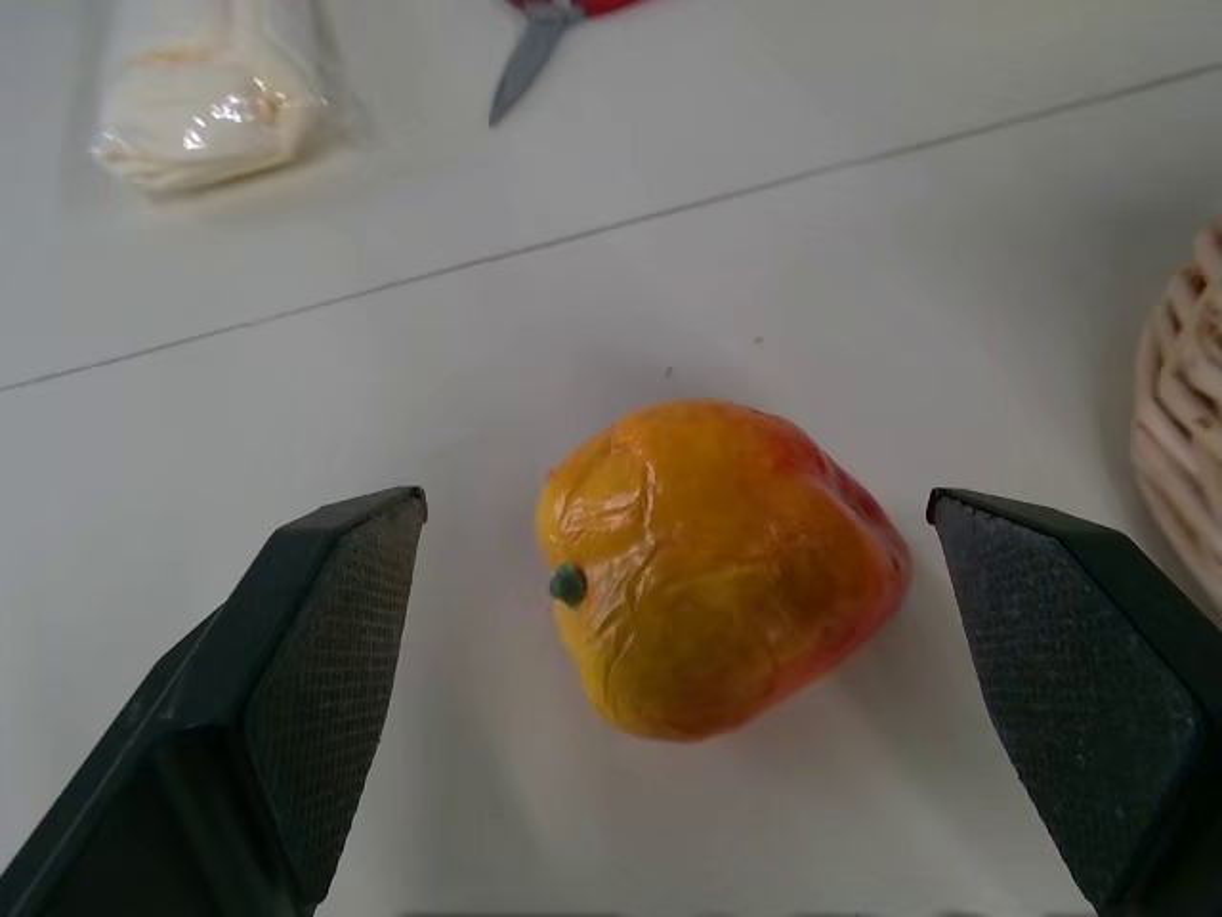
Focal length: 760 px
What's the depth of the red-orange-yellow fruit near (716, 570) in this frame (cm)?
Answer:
approx. 11.4 cm
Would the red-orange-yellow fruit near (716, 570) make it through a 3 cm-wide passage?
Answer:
no
